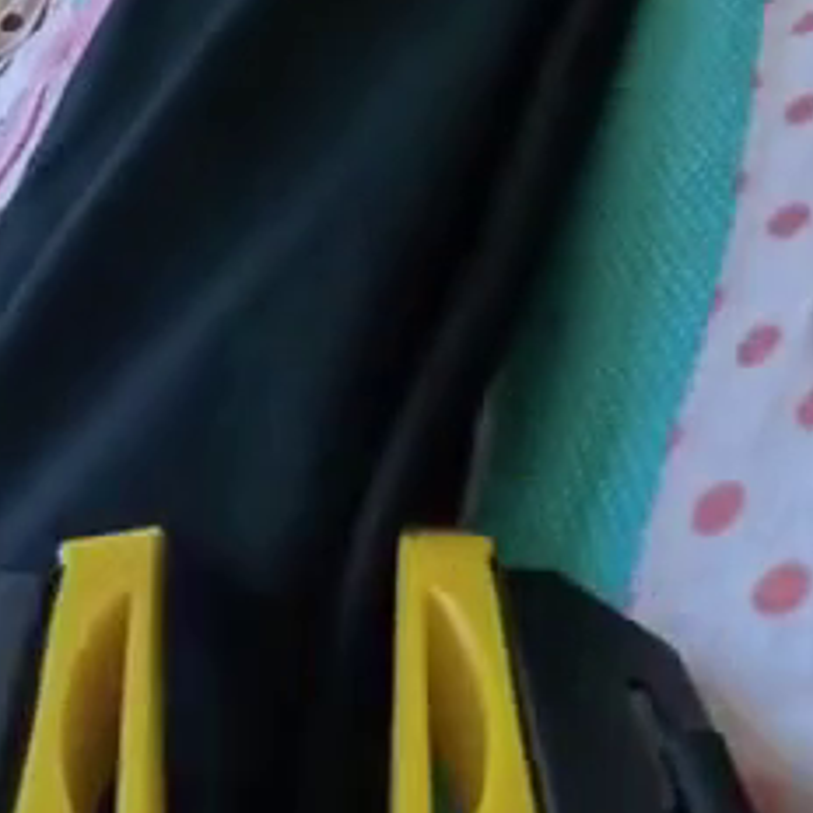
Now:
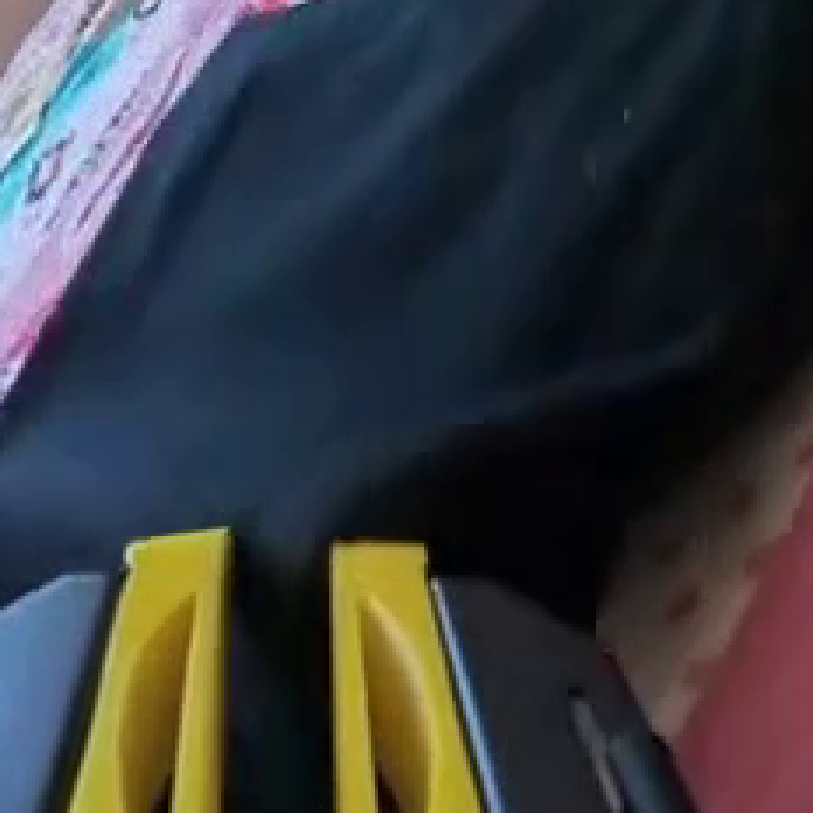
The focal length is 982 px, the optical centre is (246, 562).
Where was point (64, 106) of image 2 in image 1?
out of view
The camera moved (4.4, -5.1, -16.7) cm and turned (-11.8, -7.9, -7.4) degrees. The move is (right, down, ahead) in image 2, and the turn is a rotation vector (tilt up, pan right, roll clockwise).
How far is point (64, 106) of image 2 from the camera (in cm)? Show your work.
Match in image 1: out of view, so can't triangulate
Depth ≈ 86.1 cm
